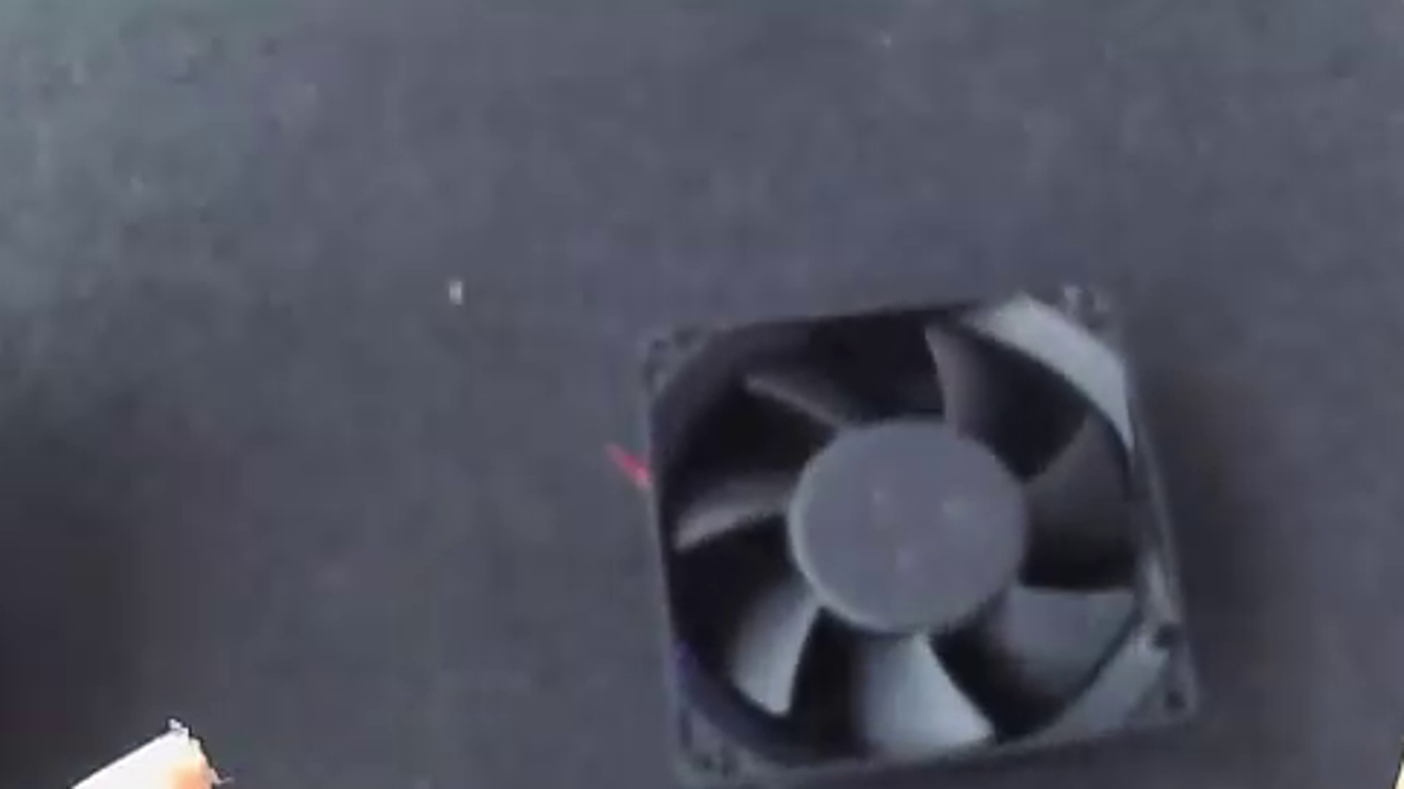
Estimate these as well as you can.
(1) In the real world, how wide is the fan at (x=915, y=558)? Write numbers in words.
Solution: Nine centimetres
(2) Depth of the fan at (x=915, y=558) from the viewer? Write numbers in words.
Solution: Twenty-nine centimetres
